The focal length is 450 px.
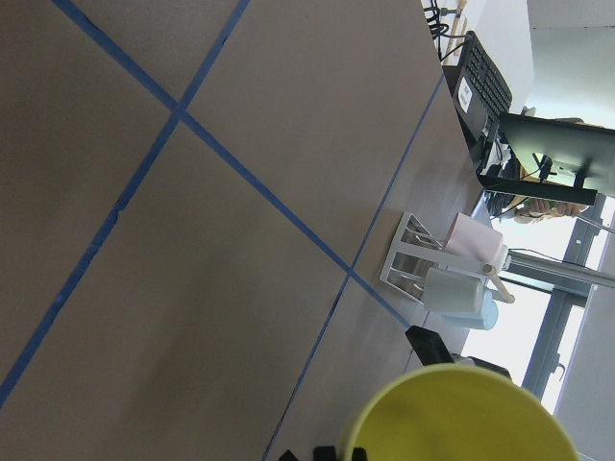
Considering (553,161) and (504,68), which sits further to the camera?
(504,68)

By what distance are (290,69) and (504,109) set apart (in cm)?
108.2

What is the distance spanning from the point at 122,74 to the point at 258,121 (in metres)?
0.15

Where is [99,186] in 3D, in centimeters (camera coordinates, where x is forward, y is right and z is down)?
(35.7, -16.7, -3.7)

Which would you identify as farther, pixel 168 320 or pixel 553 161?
pixel 553 161

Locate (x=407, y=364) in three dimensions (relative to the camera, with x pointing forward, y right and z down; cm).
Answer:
(100.5, 22.4, 29.6)

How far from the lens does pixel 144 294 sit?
1.359ft

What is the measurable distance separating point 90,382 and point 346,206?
396mm

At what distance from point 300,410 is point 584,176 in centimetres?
93.2

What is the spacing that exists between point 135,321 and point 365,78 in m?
0.43

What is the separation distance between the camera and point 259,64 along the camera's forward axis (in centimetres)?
45.9

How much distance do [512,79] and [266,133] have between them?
1237mm

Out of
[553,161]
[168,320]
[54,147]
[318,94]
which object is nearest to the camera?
[54,147]

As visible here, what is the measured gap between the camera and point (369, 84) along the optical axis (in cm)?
62.3

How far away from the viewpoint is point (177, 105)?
15.56 inches

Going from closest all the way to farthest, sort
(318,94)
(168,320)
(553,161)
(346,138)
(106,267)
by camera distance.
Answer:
(106,267)
(168,320)
(318,94)
(346,138)
(553,161)

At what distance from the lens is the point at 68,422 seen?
0.38 meters

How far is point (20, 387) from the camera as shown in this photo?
13.57 inches

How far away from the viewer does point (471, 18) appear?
108.3 cm

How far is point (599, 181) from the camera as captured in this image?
44.05 inches

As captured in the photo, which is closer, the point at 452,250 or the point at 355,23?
the point at 355,23

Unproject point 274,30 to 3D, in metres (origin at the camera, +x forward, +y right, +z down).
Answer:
(0.463, -0.035, -0.211)

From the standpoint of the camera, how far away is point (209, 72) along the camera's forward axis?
0.41 meters
